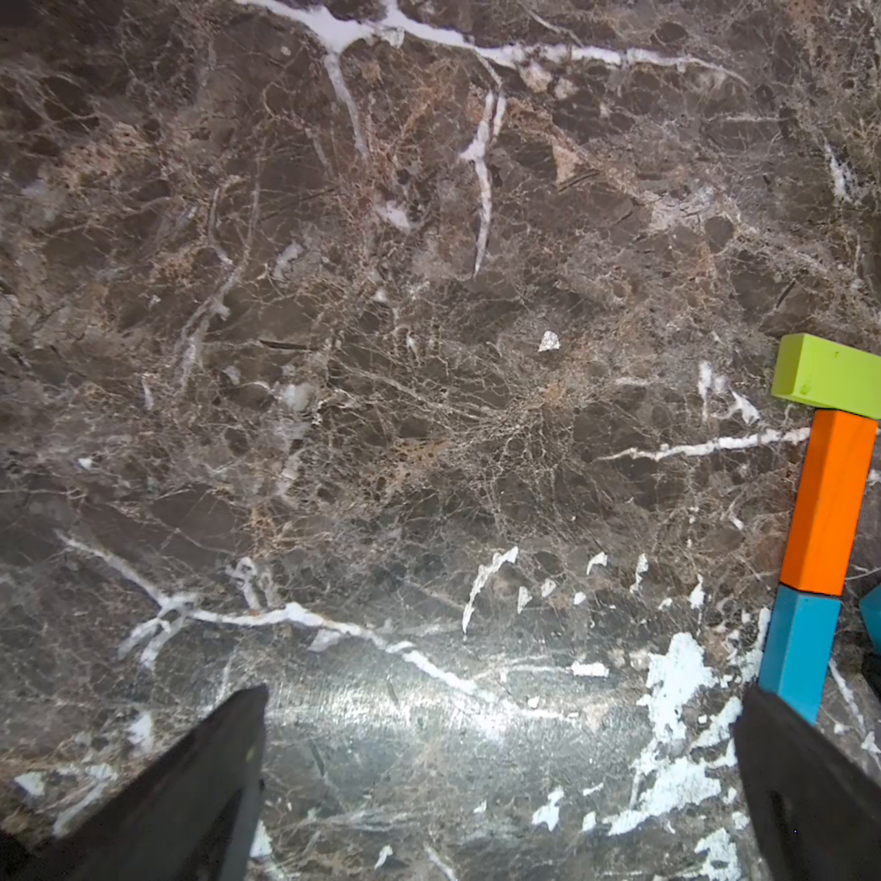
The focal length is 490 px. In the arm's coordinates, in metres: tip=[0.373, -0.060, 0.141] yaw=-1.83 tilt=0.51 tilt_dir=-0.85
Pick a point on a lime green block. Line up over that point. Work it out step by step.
Lime green block: pixel (829, 374)
Going straight down, the gripper lands at: (416, 548)
Error right in the image: about 0.206 m
Error up in the image: about 0.074 m
Image right, in the arm's axes = (cos(yaw), sin(yaw)) = (cos(-1.83), sin(-1.83)) = (-0.256, -0.967)
Image up, in the arm's axes = (-sin(yaw), cos(yaw)) = (0.967, -0.256)
Move = error right * image right + error up * image up = 0.206 * (-0.256, -0.967) + 0.074 * (0.967, -0.256) = (0.019, -0.218) m
Goal = tip + move = (0.373, -0.060) + (0.019, -0.218) = (0.392, -0.278) m
Distance to move = sqrt(0.019^2 + (-0.218)^2) = 0.219 m
Lined up before moving (within 0.02 m)? 0.219 >= 0.02, so no
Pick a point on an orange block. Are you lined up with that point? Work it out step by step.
Orange block: pixel (843, 435)
Going straight down, the gripper lands at: (416, 548)
Error right in the image: about 0.218 m
Error up in the image: about 0.045 m
Image right, in the arm's axes = (cos(yaw), sin(yaw)) = (cos(-1.83), sin(-1.83)) = (-0.256, -0.967)
Image up, in the arm's axes = (-sin(yaw), cos(yaw)) = (0.967, -0.256)
Move = error right * image right + error up * image up = 0.218 * (-0.256, -0.967) + 0.045 * (0.967, -0.256) = (-0.012, -0.222) m
Goal = tip + move = (0.373, -0.060) + (-0.012, -0.222) = (0.361, -0.282) m
Distance to move = sqrt((-0.012)^2 + (-0.222)^2) = 0.222 m
Lined up (within 0.02 m)? 0.222 >= 0.02, so no
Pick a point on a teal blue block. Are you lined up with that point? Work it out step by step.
Teal blue block: pixel (805, 613)
Going straight down, the gripper lands at: (416, 548)
Error right in the image: about 0.200 m
Error up in the image: about -0.042 m
Image right, in the arm's axes = (cos(yaw), sin(yaw)) = (cos(-1.83), sin(-1.83)) = (-0.256, -0.967)
Image up, in the arm's axes = (-sin(yaw), cos(yaw)) = (0.967, -0.256)
Move = error right * image right + error up * image up = 0.200 * (-0.256, -0.967) + (-0.042) * (0.967, -0.256) = (-0.092, -0.183) m
Goal = tip + move = (0.373, -0.060) + (-0.092, -0.183) = (0.281, -0.243) m
Distance to move = sqrt((-0.092)^2 + (-0.183)^2) = 0.205 m
Lined up (within 0.02 m)? 0.205 >= 0.02, so no
